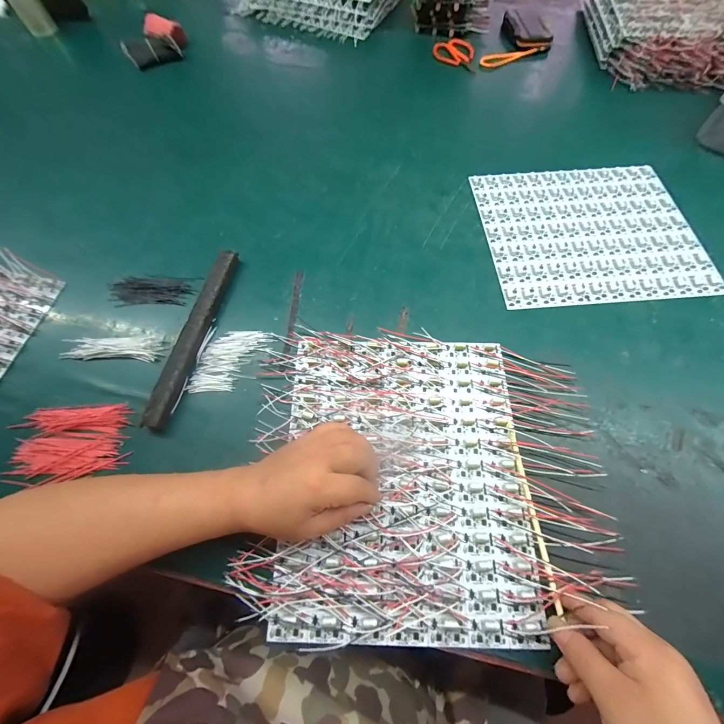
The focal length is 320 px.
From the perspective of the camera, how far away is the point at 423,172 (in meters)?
0.516

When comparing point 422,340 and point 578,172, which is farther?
point 578,172

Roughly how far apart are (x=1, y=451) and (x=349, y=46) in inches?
35.46

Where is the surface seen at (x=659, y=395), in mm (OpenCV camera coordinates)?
(335, 38, 363)

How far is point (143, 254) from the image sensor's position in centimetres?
46.5

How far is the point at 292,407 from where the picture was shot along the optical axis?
36.1cm

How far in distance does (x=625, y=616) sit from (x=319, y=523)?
24.3 centimetres

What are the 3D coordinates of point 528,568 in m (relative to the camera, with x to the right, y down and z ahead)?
(0.153, 0.191, 0.298)

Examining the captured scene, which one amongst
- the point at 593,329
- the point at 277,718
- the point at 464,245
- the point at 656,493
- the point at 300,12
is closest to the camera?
the point at 277,718

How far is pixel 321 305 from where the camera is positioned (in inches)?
16.39

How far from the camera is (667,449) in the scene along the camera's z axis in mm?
340

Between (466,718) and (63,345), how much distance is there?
2.097ft

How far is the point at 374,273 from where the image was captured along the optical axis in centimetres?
43.5

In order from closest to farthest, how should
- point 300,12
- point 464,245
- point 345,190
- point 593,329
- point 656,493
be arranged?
point 656,493
point 593,329
point 464,245
point 345,190
point 300,12

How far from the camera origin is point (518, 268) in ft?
1.431

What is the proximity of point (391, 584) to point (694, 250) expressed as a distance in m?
0.581

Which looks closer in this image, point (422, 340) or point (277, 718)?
point (277, 718)

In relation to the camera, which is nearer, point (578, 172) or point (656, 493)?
point (656, 493)

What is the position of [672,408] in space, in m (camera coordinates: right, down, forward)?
(0.344, 0.052, 0.357)

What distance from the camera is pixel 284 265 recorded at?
0.441 meters

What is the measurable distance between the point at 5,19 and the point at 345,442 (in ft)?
4.272

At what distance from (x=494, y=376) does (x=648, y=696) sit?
26.0 centimetres

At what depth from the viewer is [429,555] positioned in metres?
0.302
